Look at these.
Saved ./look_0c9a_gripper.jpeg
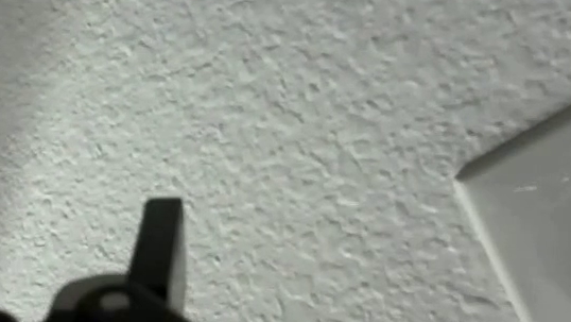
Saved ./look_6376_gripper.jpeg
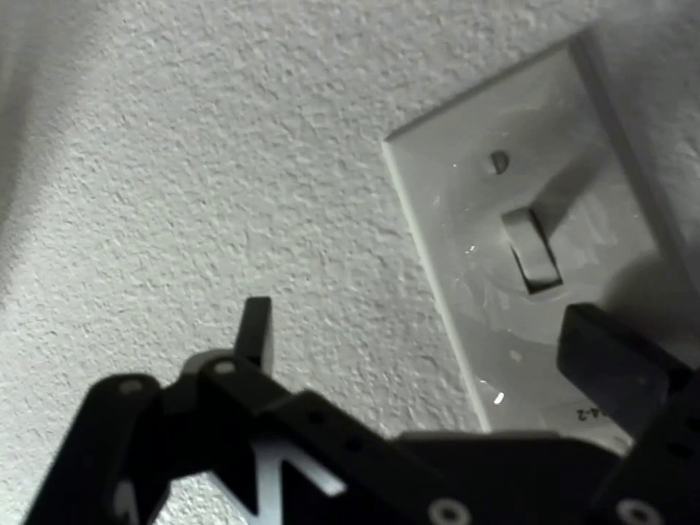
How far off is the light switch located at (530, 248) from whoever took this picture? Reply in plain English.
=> Relative to the camera, the light switch located at (530, 248) sits at a depth of 16.9 centimetres.
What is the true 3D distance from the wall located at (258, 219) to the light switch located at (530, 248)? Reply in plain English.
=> Going straight from the wall located at (258, 219) to the light switch located at (530, 248) covers 11.2 centimetres.
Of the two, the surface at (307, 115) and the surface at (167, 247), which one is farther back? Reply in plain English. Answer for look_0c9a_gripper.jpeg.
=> Of the pair the surface at (307, 115) and the surface at (167, 247), the one farther out is the surface at (307, 115).
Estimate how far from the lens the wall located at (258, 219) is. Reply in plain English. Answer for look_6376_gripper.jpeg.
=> From the lens, the wall located at (258, 219) is about 22.6 centimetres away.
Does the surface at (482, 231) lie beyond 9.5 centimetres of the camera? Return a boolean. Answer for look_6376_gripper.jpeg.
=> true
